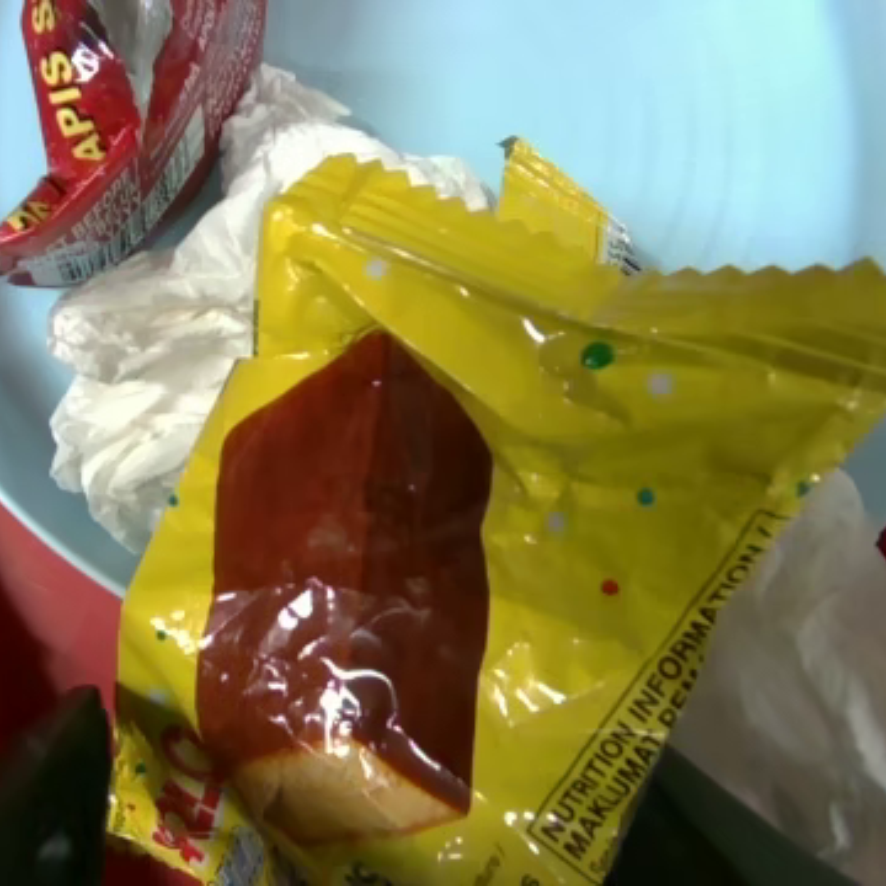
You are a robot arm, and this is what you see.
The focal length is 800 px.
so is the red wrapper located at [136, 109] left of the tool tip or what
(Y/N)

Y.

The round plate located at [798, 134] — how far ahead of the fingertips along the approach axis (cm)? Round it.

8

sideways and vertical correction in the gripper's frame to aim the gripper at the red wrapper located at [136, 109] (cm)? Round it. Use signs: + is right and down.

(-2, -7)

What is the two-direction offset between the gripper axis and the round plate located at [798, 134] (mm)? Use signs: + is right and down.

(+80, -60)

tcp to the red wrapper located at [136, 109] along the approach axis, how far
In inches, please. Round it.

1

